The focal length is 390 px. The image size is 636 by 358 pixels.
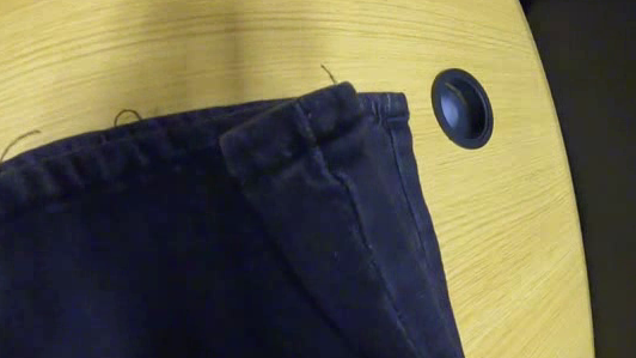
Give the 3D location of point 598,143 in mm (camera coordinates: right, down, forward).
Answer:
(225, -47, 257)

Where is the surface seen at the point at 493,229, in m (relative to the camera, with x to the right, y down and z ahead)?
(0.112, 0.035, 0.225)

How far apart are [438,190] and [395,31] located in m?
0.12

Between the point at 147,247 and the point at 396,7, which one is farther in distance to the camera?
the point at 396,7

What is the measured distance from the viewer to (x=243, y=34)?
168 mm

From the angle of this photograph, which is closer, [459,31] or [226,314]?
[226,314]

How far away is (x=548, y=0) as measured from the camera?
27.7 cm

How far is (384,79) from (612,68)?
0.636ft

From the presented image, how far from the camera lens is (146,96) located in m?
0.14

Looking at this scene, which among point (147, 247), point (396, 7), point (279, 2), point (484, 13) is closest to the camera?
point (147, 247)

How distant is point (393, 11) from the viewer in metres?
0.22

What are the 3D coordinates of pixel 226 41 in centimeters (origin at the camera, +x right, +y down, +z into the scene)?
(-4.6, -7.2, 16.3)

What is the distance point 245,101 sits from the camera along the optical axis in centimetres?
16.1

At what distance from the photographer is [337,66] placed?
190 millimetres

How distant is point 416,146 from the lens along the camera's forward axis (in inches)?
8.08

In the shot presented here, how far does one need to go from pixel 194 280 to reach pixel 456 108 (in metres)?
0.19

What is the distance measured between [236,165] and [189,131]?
26 millimetres

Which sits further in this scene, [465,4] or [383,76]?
[465,4]

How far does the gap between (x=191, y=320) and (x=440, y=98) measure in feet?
0.63

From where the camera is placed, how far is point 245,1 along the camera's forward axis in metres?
0.17

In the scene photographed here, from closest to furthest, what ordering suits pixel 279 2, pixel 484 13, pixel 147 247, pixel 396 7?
pixel 147 247, pixel 279 2, pixel 396 7, pixel 484 13

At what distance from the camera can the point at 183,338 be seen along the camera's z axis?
123 mm

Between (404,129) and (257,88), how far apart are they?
0.08 metres
